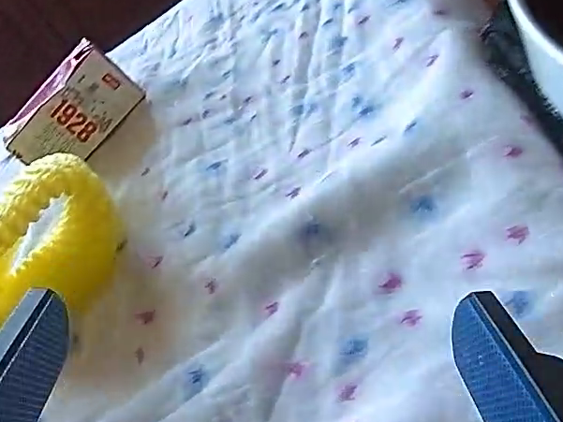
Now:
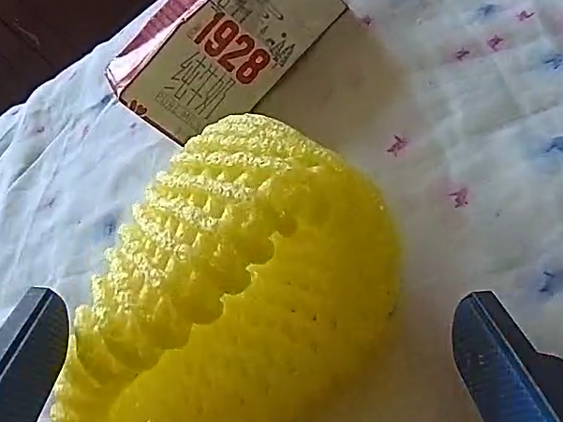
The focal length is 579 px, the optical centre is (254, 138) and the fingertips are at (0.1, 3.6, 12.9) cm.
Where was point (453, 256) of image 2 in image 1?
[153, 223]
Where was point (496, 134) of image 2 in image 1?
[188, 162]
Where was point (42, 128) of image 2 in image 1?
out of view
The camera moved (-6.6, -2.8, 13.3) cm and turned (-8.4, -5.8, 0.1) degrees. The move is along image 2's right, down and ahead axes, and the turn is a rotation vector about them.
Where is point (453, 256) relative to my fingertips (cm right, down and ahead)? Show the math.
Match in image 1: (153, 223)
Lens distortion: noticeable, but triangulation still works here
Corrected for the turn = (153, 223) rotated by (8.4, 5.8, -0.1) degrees = (213, 137)
Shift in x = 213 - 453 = -240 px
Pixels from centre = 213 - 254 = -41 px
Depth = (focal length * move right - pixels from centre * move ahead) / shift = (579 * (-6.6) - (-41) * 13.3) / (-240) = (-3821.4 - (-545.3)) / (-240) = -3276.1 / (-240) = 13.7 cm
Right of the camera ≈ 5.0 cm
Down from the camera ≈ 3.0 cm
Offset = (right, down, depth) - fingertips = (5.0, 3.0, 13.7) - (0.1, 3.6, 12.9) = (4.9, -0.6, 0.8) cm
Would closing now pinch that exact spot? maybe
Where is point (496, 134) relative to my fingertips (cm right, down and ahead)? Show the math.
Match in image 1: (188, 162)
Lens distortion: noticeable, but triangulation still works here
Corrected for the turn = (188, 162) rotated by (8.4, 5.8, -0.1) degrees = (247, 77)
Shift in x = 247 - 496 = -249 px
Pixels from centre = 247 - 254 = -7 px
Depth = (focal length * move right - pixels from centre * move ahead) / shift = (579 * (-6.6) - (-7) * 13.3) / (-249) = (-3821.4 - (-93.1)) / (-249) = -3728.3 / (-249) = 15.0 cm
Right of the camera ≈ 6.7 cm
Down from the camera ≈ -0.1 cm
Offset = (right, down, depth) - fingertips = (6.7, -0.1, 15.0) - (0.1, 3.6, 12.9) = (6.6, -3.7, 2.1) cm
Would closing now pinch that exact spot? no
